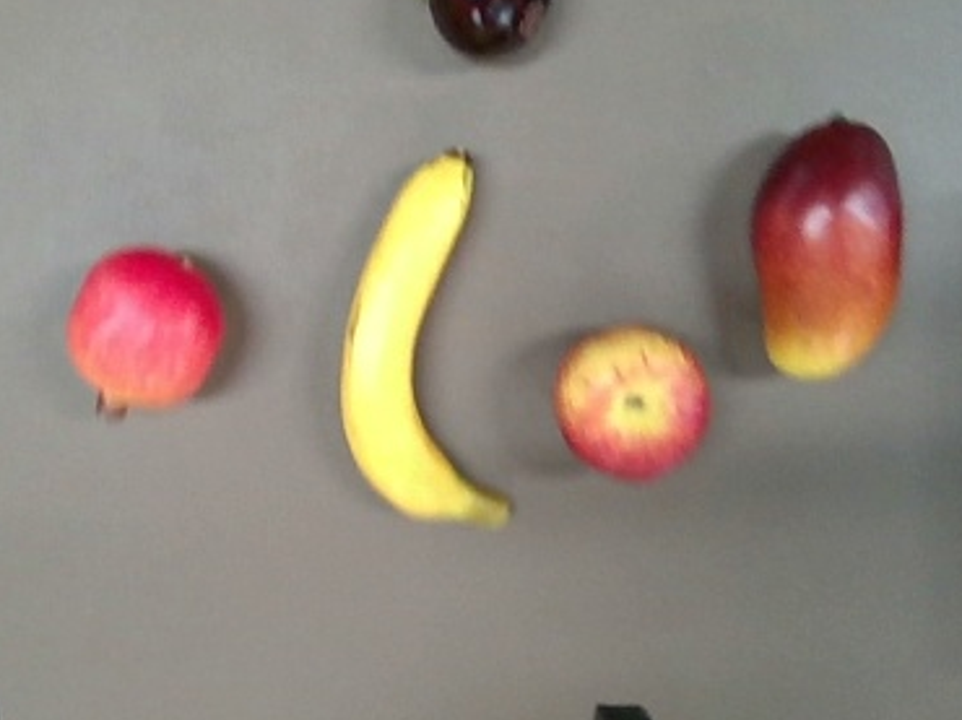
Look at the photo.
Which way, left or right, should the banana be dragged across the image to reach the apple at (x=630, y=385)?
1. right 2. left
=> 1. right
Considering only the vertical axis of the image, is the oblong red-yellow mango-like fruit at (x=828, y=222) down or up from the apple?
1. up 2. down
=> 1. up
Imagine someone sliding the oblong red-yellow mango-like fruit at (x=828, y=222) over to the apple. Right or left, in the image?
1. right 2. left
=> 2. left
The banana doesn't move. Which direction in the frame, up or down, does the oblong red-yellow mango-like fruit at (x=828, y=222) have to travel to reach it?
1. up 2. down
=> 2. down
